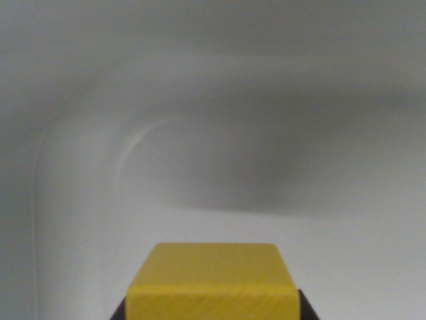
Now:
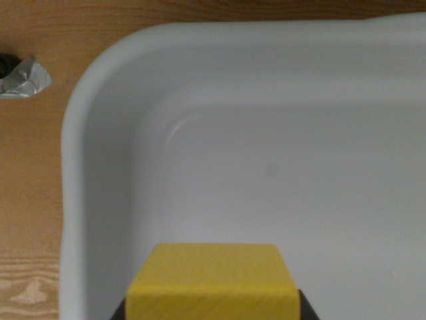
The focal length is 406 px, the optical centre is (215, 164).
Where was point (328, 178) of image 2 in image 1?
out of view
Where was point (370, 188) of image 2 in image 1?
out of view
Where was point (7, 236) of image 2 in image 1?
out of view
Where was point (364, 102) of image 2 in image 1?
out of view
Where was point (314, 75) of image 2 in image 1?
[413, 33]
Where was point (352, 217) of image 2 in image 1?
out of view
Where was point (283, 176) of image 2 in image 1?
[346, 236]
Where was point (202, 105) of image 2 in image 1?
[185, 94]
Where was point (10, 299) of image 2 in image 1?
out of view
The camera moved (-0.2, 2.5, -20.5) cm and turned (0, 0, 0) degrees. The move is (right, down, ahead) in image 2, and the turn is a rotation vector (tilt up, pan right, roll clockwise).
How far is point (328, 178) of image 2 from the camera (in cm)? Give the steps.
Match in image 1: out of view, so can't triangulate
Depth by eye: about 41.4 cm
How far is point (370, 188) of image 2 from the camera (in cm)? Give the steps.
Match in image 1: out of view, so can't triangulate
Depth by eye: about 41.4 cm
